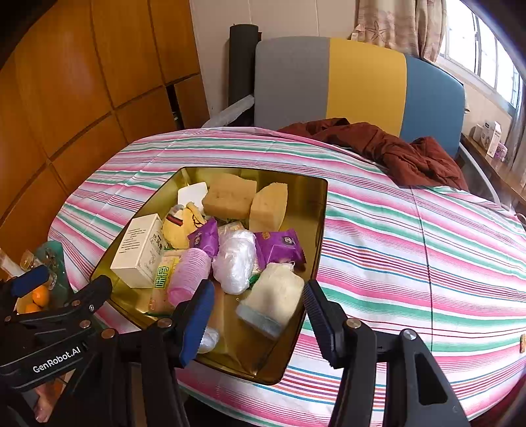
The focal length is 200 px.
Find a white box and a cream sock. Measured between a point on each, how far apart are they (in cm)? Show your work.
White box: at (140, 251), depth ≈ 22.5 cm
Cream sock: at (273, 299), depth ≈ 18.3 cm
Difference across the image ≈ 16.9 cm
Depth difference = 22.5 - 18.3 = 4.2 cm
Total distance = √(difference across the image² + depth difference²) = √(16.9² + 4.2²) = 17.4 cm
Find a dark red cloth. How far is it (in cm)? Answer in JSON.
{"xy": [378, 148], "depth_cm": 37.2}
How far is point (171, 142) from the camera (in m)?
0.586
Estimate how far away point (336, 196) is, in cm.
33.9
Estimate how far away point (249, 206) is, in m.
0.271
